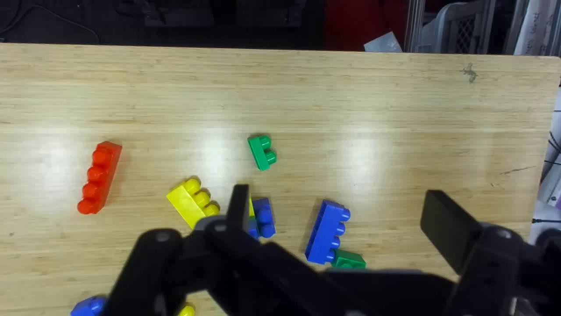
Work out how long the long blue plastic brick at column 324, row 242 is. Maybe 131 millimeters.
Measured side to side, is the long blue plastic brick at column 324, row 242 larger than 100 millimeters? Nope.
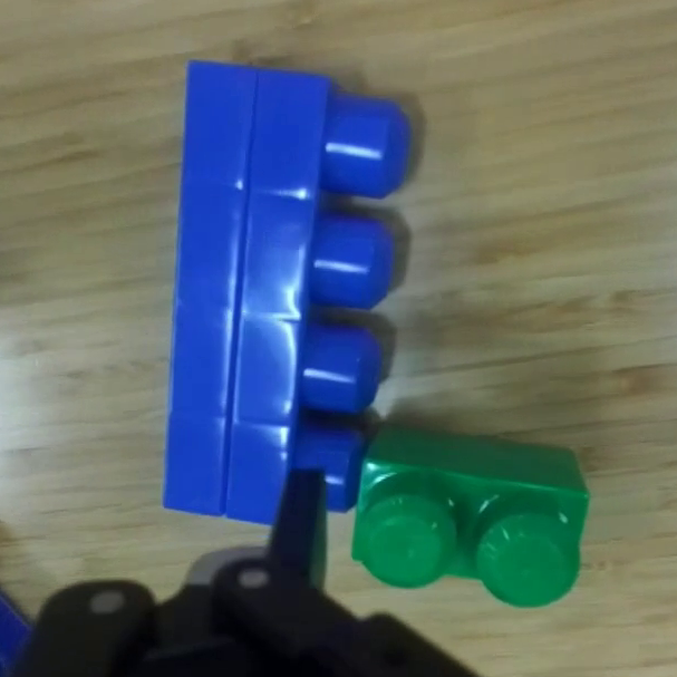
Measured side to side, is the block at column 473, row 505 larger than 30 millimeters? Yep.
